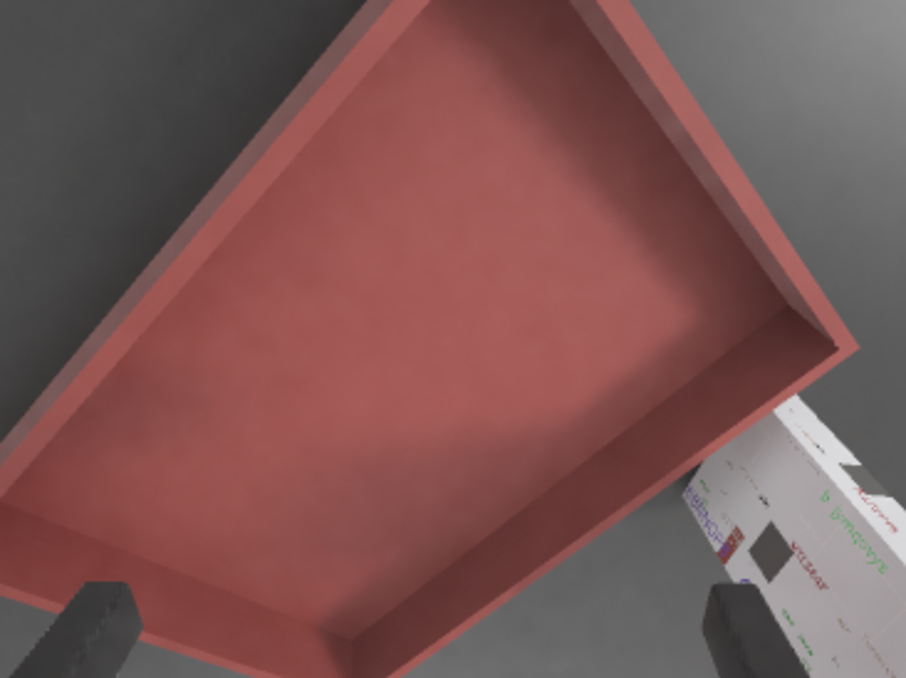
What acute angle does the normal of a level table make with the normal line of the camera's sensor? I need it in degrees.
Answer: 33
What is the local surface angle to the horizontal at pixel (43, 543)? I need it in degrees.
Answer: 90
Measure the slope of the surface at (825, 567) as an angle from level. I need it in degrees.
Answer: 90
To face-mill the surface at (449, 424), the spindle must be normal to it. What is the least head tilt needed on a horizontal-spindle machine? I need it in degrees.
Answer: 90
